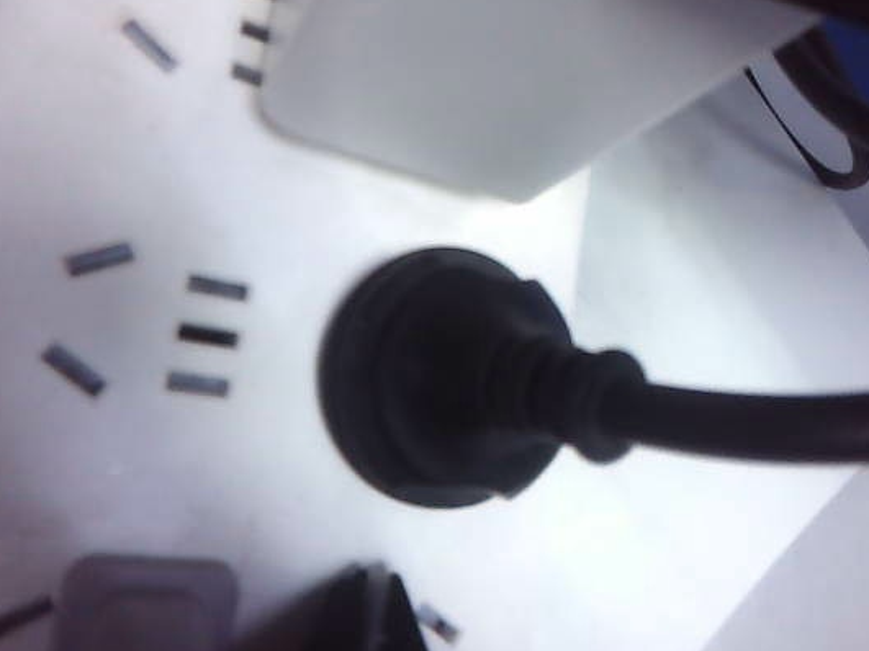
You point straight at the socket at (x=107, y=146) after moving 0.036 metres left and 0.049 metres up.
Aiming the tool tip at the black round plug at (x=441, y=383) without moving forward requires 0.008 metres right and 0.022 metres up.
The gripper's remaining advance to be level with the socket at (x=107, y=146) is 0.030 metres.
